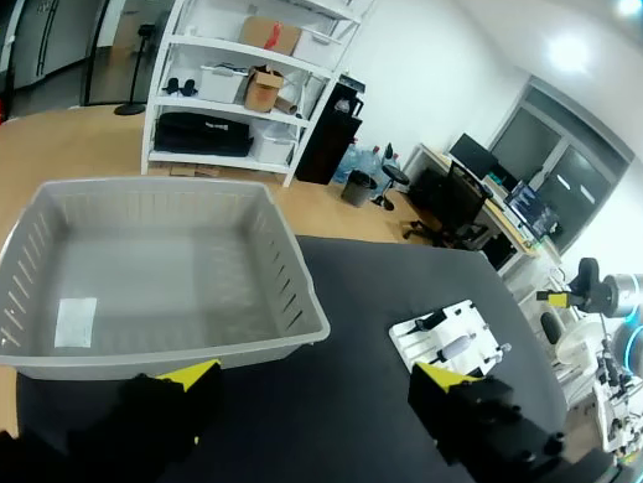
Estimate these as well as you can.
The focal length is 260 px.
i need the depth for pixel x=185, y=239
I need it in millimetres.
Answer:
336
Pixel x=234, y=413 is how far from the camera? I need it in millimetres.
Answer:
197
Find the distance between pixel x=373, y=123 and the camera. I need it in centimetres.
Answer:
233.7
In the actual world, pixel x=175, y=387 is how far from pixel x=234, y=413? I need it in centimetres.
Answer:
17.9
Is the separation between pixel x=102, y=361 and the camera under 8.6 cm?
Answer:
Nope
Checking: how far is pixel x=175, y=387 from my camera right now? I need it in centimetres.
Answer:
6.4
